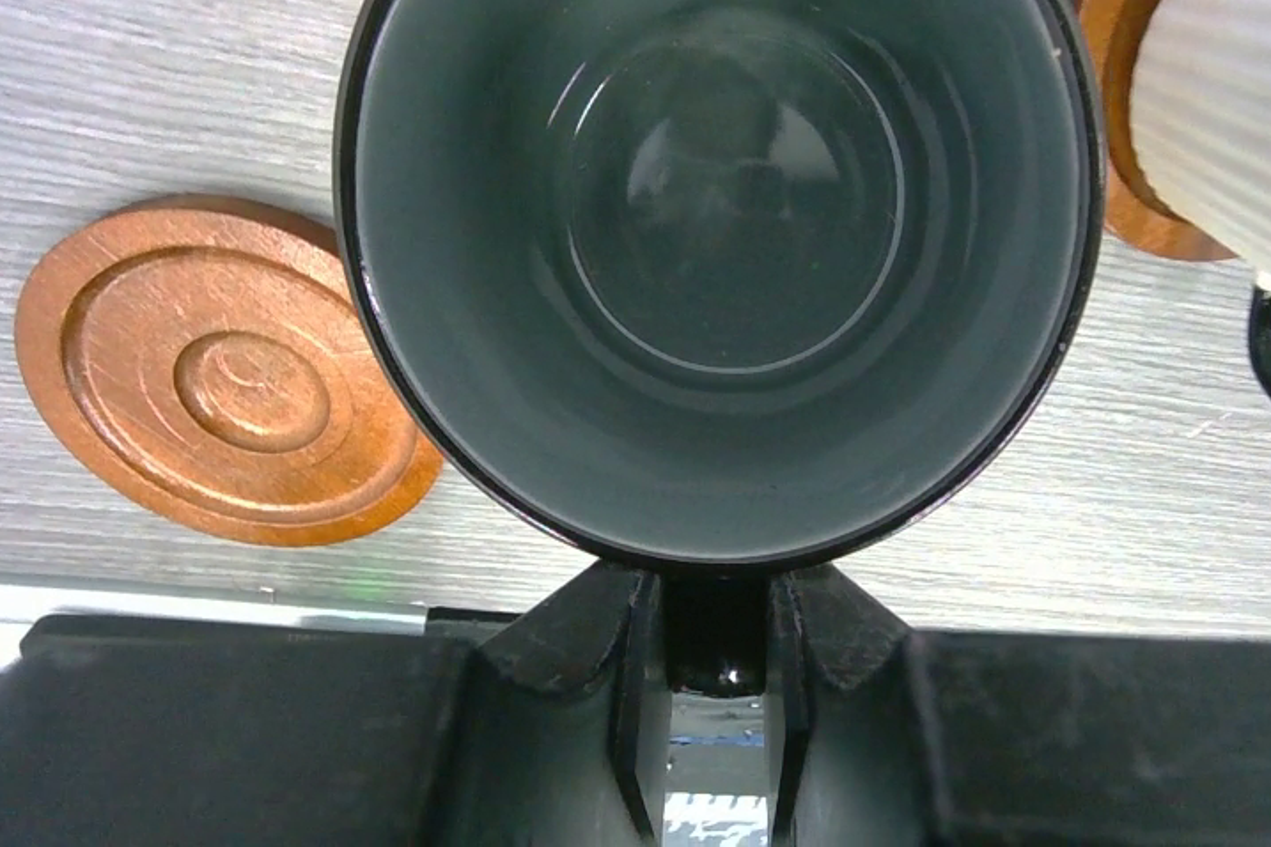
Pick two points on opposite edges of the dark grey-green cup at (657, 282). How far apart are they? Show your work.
True size: about 8.9 cm
Opposite edges: (351, 282), (1089, 282)
Apparent size = 1089 - 351 = 738 px
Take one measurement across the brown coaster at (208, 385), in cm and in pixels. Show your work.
True size: about 10.8 cm
Opposite edges: (130, 208), (292, 545)
Apparent size = sqrt((292 - 130)^2 + (545 - 208)^2) = 374 px
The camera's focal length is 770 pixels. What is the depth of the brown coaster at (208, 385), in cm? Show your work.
Depth = focal length * true size / apparent size = 770 * 10.8 / 374 = 22.2 cm
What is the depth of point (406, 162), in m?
0.093
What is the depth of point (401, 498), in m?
0.236
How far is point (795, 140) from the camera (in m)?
0.122
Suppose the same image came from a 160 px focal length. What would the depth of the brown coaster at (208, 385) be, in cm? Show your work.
Depth = focal length * true size / apparent size = 160 * 10.8 / 374 = 4.6 cm
